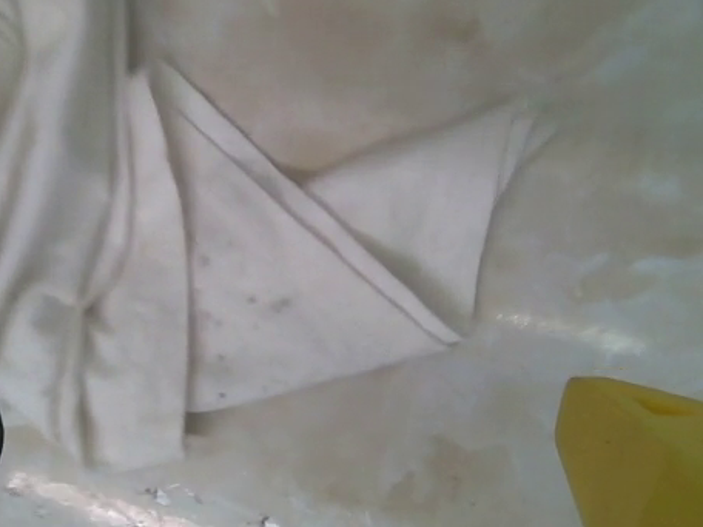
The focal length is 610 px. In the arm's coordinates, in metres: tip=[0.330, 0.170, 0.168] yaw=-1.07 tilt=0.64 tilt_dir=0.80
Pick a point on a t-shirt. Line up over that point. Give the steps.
T-shirt: pixel (242, 298)
Where the gripper would land: (355, 326)
Offset right in the image ≈ -0.047 m
Offset up in the image ≈ 0.011 m
Image right, in the arm's axes = (cos(yaw), sin(yaw)) = (cos(-1.07), sin(-1.07)) = (0.480, -0.877)
Image up, in the arm's axes = (-sin(yaw), cos(yaw)) = (0.877, 0.480)
Move = offset right × image right + offset up × image up = -0.047 × (0.480, -0.877) + 0.011 × (0.877, 0.480) = (-0.013, 0.046) m
Goal = tip + move = (0.330, 0.170) + (-0.013, 0.046) = (0.317, 0.216) m
Distance to move = √((-0.013)² + 0.046²) = 0.048 m
Lined up to begin with (within 0.02 m)? 0.048 ≥ 0.02, so no
